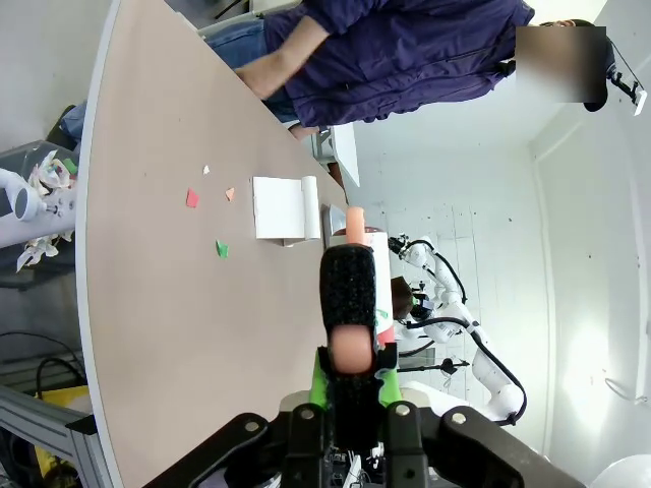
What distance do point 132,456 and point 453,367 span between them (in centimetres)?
260.9

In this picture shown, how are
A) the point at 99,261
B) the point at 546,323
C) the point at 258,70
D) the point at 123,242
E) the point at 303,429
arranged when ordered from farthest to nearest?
the point at 546,323 > the point at 258,70 > the point at 123,242 > the point at 99,261 > the point at 303,429

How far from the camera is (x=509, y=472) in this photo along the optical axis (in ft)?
0.233

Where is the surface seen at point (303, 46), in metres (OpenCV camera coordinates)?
(-0.046, -0.434, 0.705)

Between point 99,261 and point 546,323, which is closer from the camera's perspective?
point 99,261

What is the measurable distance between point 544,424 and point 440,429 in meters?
4.434

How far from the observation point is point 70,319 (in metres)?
0.968

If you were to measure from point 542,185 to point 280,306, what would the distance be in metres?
3.817

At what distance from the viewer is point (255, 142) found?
609mm

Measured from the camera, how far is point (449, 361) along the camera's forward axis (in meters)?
2.547

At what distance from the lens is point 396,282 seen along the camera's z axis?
1.184m

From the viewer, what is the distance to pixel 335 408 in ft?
0.371

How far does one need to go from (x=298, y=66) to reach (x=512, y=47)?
1.738 feet

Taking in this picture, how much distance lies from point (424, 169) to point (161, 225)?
3.801 m

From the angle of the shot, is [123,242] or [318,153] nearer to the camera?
[123,242]

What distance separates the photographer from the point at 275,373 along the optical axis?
0.592 m

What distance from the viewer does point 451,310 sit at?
1325 mm

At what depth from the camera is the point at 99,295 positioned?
0.259m

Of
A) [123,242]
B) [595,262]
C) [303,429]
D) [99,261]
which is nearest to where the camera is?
[303,429]

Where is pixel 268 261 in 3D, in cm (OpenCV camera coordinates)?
(-9.6, 2.0, 61.8)

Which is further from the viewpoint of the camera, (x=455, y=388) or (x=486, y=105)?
(x=455, y=388)

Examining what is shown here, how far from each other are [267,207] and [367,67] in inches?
17.82

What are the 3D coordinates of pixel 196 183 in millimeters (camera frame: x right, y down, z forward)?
(-155, -80, 423)
